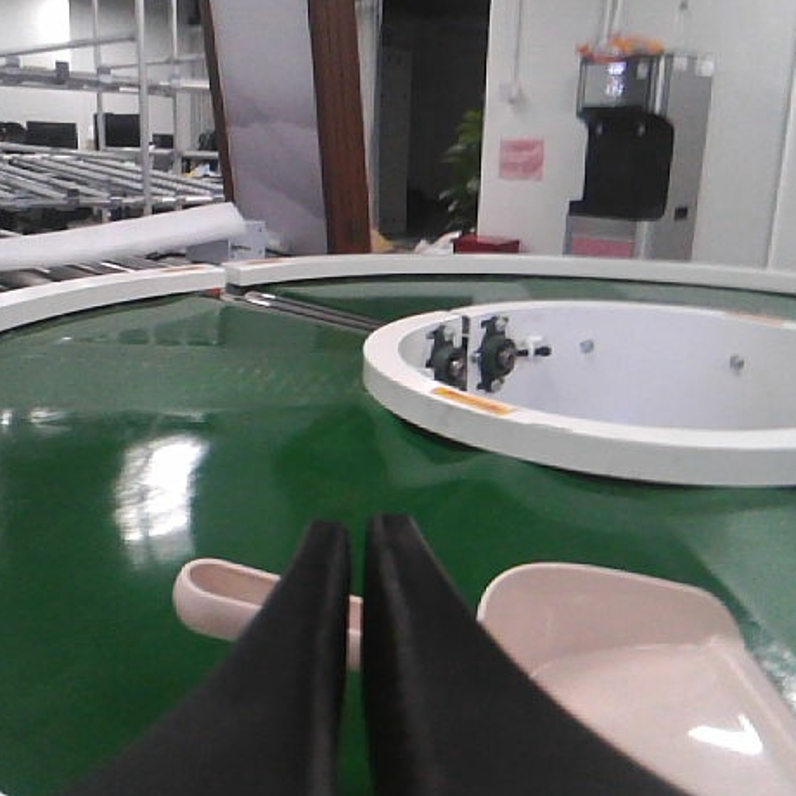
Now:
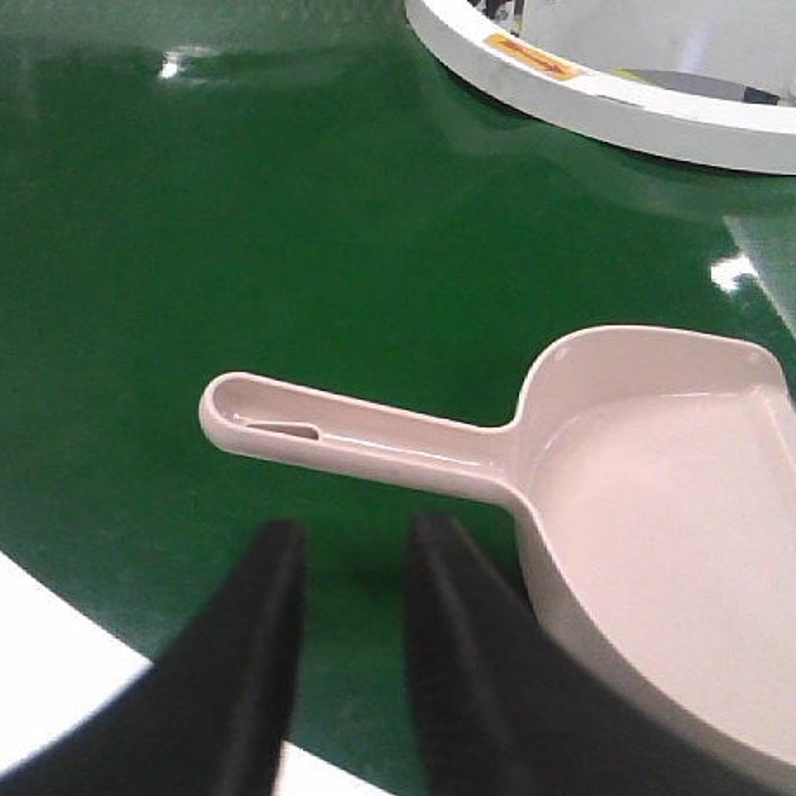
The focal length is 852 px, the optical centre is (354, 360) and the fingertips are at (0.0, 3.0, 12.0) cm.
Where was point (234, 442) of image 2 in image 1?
[206, 616]
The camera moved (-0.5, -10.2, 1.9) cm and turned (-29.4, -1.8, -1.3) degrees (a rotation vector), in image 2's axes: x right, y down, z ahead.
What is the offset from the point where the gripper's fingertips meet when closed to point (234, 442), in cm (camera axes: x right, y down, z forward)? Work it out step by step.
Same point in image 1: (206, 616)
Lens distortion: small
Without the rotation = (206, 616) rotated by (29.4, 1.8, 1.3) degrees = (236, 165)
Parallax in y = 165 - 442 = -277 px
Pixels from centre = 165 - 360 = -195 px
Depth = (focal length * move down - pixels from centre * move ahead) / parallax = (852 * (-10.2) - (-195) * 1.9) / (-277) = (-8690.4 - (-370.5)) / (-277) = -8319.9 / (-277) = 30.0 cm
Right of the camera = (x - centre x) * depth / focal length = (234 - 354) * 30.0 / 852 = -4.2 cm
Down from the camera = (y - centre y) * depth / focal length = (442 - 360) * 30.0 / 852 = 2.9 cm
Offset = (right, down, depth) - fingertips = (-4.2, 2.9, 30.0) - (0.0, 3.0, 12.0) = (-4.2, -0.1, 18.0) cm
Between the fingers? no
